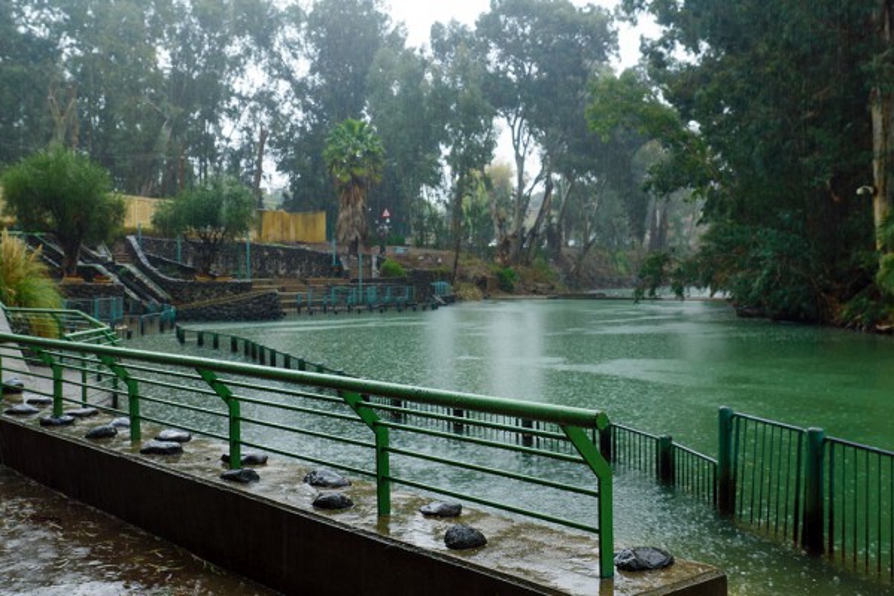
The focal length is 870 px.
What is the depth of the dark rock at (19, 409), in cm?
753.9
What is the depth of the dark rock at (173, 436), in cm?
607.0
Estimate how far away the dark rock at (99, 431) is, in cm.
628.1
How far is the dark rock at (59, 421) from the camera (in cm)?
685.0
